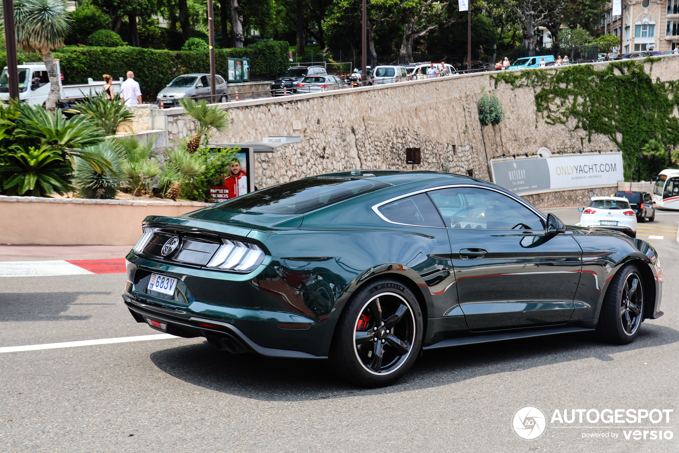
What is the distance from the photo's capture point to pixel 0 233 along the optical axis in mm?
10977

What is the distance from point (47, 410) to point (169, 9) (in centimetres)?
4880

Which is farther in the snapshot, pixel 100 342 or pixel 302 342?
pixel 100 342

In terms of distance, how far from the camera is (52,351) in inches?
196

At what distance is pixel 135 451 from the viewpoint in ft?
10.9

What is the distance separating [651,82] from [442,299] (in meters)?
57.0

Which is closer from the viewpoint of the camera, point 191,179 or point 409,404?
point 409,404

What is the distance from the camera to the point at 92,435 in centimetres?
348

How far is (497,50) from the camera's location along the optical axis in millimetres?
71938

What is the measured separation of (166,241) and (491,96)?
139 ft

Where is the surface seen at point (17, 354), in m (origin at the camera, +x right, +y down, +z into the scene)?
(-2.37, 0.94, 4.89)

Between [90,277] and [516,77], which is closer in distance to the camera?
[90,277]

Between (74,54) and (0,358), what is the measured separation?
31.0 meters

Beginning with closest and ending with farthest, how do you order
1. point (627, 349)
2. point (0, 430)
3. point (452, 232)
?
1. point (0, 430)
2. point (452, 232)
3. point (627, 349)

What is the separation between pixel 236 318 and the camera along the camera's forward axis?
402 cm

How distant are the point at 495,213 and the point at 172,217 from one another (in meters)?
2.54

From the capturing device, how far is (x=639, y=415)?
13.9ft

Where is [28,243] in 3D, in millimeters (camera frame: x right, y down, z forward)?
(-5240, 288, 11188)

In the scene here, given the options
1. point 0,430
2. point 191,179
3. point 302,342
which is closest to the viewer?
point 0,430

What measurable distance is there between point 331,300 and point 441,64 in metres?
41.8

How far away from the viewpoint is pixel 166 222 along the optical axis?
454cm

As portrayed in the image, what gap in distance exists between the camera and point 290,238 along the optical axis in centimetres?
416

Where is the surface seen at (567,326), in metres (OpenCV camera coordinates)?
(1.94, 0.85, 5.65)
